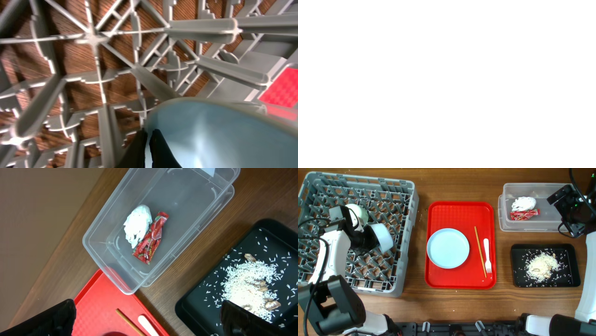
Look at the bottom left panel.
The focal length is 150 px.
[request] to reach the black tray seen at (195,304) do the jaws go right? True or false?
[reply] true
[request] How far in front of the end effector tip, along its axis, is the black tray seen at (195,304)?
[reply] Close to 20.2 cm.
